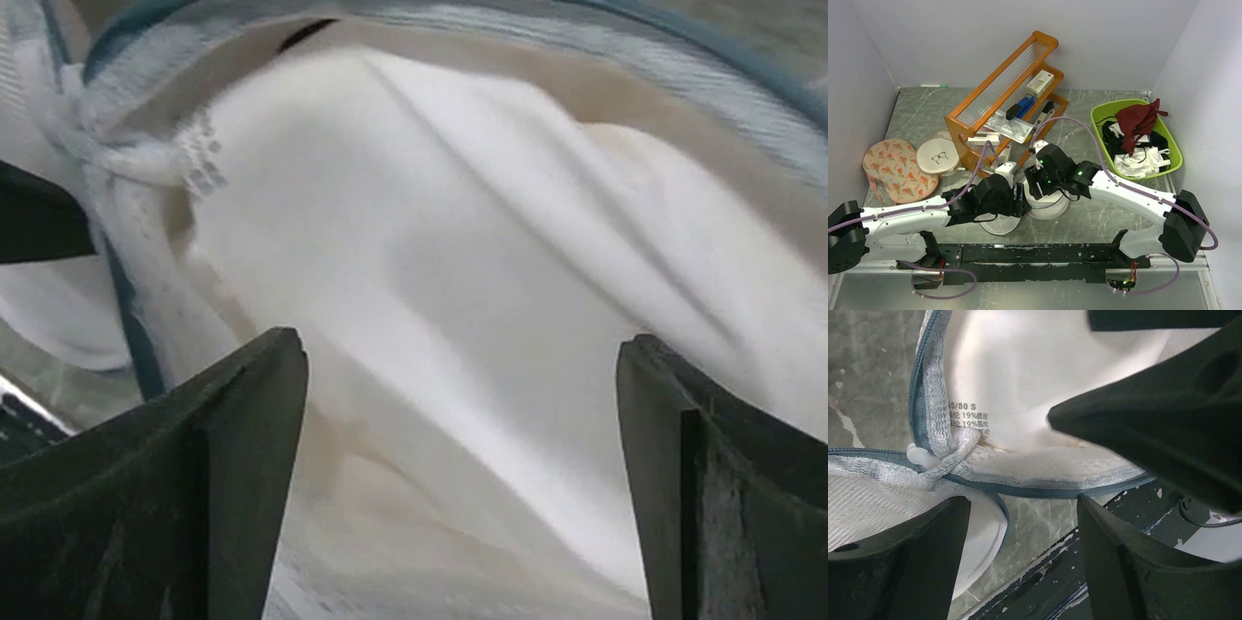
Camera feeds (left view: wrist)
lens-to-bra @ <489, 234> distance:
172 mm.
sideways alignment to the bra @ <489, 234>:
Right by 5 mm.
